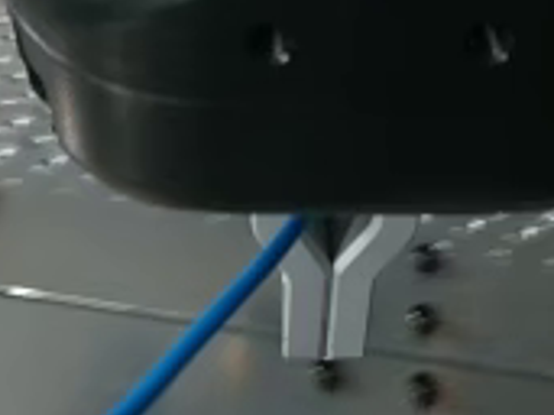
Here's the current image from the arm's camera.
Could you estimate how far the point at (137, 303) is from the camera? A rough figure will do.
13 inches
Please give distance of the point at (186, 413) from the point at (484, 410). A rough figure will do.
4 inches
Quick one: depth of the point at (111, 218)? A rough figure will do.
14 inches
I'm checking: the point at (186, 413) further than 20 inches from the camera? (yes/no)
No
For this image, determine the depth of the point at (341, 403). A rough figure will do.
12 inches
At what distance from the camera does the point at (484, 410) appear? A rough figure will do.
12 inches
